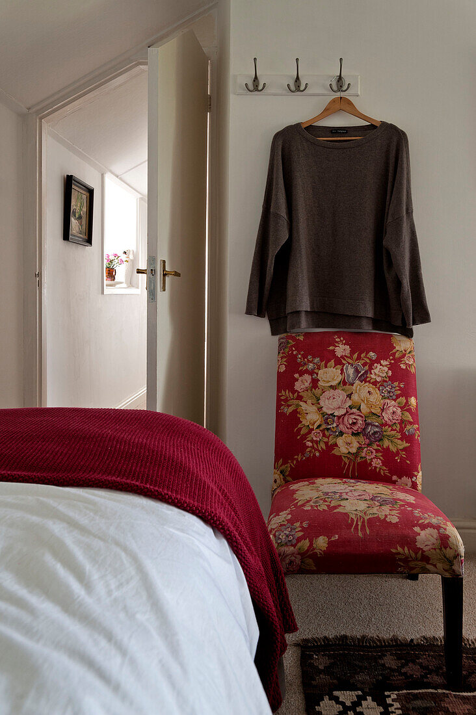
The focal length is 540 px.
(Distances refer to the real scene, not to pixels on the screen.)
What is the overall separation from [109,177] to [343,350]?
3114mm

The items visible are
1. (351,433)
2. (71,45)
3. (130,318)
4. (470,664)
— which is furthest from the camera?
(130,318)

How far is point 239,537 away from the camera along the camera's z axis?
85cm

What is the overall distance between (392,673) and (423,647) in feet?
0.51

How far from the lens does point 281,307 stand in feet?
6.81

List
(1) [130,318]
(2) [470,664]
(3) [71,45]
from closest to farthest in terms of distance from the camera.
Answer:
(2) [470,664]
(3) [71,45]
(1) [130,318]

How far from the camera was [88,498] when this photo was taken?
706 mm

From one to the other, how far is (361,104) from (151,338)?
1198 millimetres

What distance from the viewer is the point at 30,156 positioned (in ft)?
9.43

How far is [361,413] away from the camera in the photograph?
5.97 feet

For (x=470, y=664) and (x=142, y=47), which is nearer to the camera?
(x=470, y=664)

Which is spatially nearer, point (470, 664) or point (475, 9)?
point (470, 664)

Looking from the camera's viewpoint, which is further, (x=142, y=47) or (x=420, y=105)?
(x=142, y=47)

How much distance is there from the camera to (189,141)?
2402 mm

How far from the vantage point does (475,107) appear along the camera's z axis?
2035 mm

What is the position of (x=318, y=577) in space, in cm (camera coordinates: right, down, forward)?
(28, 76, 188)

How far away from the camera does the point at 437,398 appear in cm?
212

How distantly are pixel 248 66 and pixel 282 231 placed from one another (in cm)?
66

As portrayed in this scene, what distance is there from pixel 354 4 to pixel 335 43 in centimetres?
16

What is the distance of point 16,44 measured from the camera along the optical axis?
2.34 metres

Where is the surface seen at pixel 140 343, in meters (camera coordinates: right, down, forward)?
(-0.97, -0.14, 5.36)

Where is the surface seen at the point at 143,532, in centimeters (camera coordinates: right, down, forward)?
(-11, 21, 64)

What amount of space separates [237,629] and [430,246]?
179 cm
